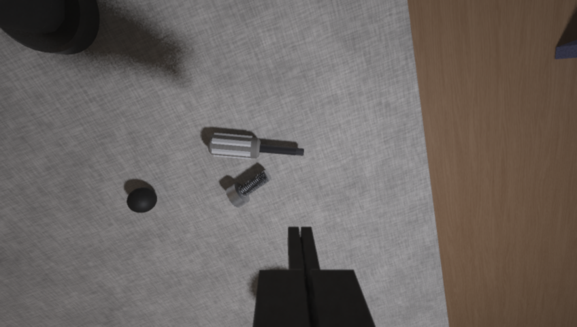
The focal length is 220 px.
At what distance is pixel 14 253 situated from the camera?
1.024 ft

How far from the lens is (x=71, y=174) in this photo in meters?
0.277

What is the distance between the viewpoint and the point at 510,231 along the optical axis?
127.3 centimetres

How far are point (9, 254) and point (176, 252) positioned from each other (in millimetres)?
232

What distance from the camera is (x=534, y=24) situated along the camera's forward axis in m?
0.890

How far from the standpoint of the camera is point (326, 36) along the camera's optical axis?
0.788 ft

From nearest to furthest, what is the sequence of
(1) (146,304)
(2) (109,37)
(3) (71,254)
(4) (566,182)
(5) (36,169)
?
(2) (109,37), (5) (36,169), (3) (71,254), (1) (146,304), (4) (566,182)

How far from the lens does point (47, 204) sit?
0.289 m

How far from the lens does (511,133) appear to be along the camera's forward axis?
1.054 metres

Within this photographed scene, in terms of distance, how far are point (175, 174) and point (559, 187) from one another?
73.20 inches

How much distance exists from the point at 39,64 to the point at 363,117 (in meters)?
0.366

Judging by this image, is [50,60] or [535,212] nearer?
[50,60]

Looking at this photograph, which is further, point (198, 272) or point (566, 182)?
point (566, 182)

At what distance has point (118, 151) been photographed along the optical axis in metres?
0.270

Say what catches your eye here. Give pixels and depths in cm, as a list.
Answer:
- bolt [242, 192]: 27.7 cm
- screwdriver [245, 146]: 25.2 cm
- ball [141, 199]: 26.4 cm

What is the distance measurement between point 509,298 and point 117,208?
2.281 meters

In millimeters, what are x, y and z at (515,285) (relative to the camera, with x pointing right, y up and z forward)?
(1505, -810, 1442)

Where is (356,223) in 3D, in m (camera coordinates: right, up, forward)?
(0.103, -0.092, 0.332)
